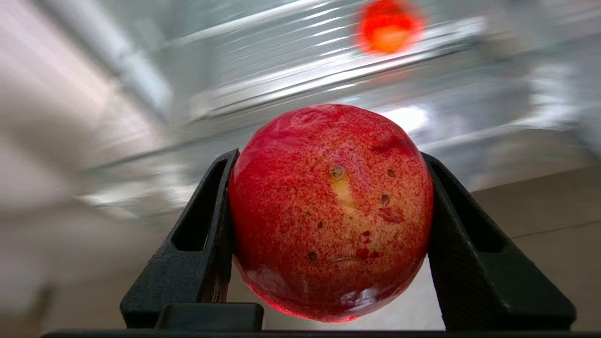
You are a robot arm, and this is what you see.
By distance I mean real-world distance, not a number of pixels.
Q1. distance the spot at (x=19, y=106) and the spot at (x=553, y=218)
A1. It comes to 1.457 m.

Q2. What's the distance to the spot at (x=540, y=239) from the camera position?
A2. The camera is 1.021 m from the spot at (x=540, y=239).

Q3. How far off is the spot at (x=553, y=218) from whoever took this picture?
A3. It's about 1.043 m away.

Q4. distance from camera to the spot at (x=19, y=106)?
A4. That's 0.471 m.

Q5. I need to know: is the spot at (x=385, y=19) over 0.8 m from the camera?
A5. No.

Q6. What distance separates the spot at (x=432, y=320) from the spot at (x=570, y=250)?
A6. About 0.509 m.

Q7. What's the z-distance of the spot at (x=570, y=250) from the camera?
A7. The depth is 0.986 m.

